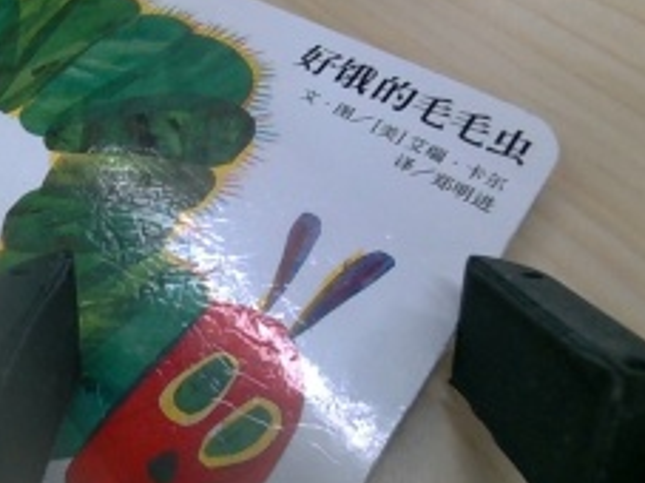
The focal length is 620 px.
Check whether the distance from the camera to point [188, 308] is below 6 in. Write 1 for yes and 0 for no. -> 1
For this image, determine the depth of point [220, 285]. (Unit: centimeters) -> 9.6
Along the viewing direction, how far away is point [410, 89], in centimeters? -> 12.4
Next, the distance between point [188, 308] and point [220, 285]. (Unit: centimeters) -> 0.6
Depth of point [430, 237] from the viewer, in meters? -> 0.104
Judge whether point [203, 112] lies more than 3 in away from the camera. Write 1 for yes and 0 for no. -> 1
